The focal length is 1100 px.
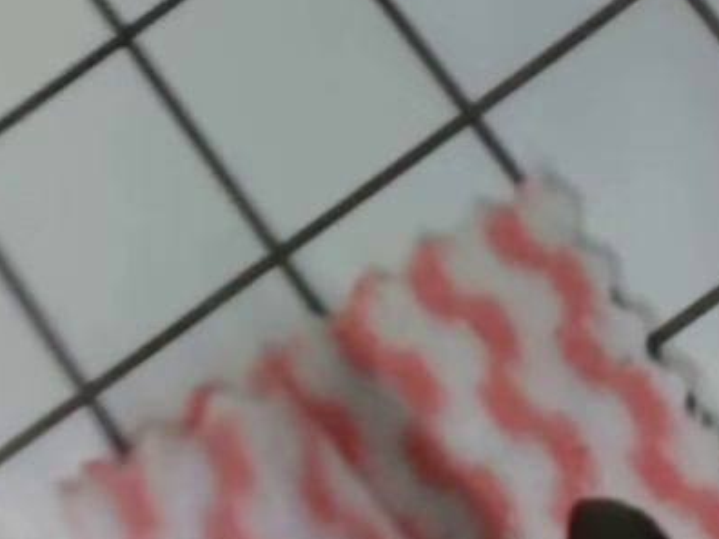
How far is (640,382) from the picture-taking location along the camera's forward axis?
7.51 inches

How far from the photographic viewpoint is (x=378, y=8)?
0.648 feet

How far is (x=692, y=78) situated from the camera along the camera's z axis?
0.644 ft

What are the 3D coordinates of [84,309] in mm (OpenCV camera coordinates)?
(-48, 7, 191)

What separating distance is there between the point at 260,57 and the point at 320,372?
0.187 ft

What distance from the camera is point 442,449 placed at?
0.19 m

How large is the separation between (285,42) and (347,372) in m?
0.06

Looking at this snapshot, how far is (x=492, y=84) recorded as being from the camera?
19.6cm

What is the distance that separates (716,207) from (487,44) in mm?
48

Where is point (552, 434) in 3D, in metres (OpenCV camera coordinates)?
(0.032, 0.028, 0.190)

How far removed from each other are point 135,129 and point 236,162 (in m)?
0.02

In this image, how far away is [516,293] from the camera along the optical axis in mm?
192

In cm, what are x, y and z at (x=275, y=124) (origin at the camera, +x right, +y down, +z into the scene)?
(-1.5, -2.6, 19.4)

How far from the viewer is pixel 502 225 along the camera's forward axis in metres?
0.19

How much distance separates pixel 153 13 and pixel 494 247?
0.07 m

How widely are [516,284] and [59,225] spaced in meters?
0.08

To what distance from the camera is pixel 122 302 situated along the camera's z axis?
191 millimetres

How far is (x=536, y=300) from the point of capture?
192mm
